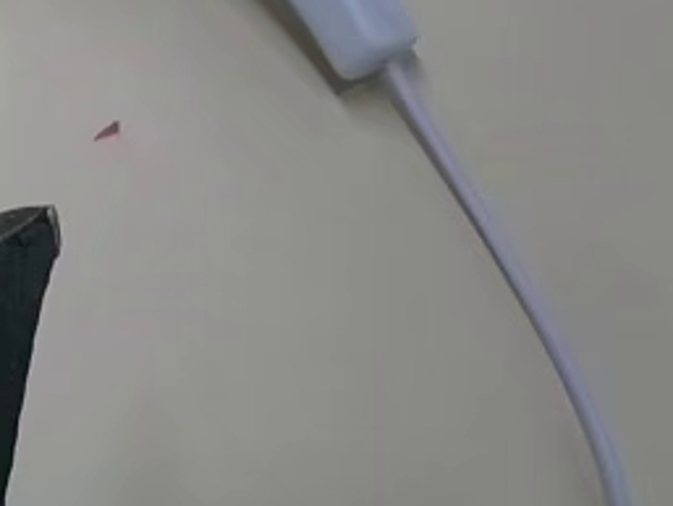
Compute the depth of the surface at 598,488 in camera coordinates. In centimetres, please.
21.1 cm
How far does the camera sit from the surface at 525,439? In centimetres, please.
21.3 cm
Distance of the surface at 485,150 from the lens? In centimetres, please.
24.9 cm
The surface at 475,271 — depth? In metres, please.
0.232 m
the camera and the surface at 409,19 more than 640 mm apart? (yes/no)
no
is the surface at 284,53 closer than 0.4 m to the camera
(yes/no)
yes
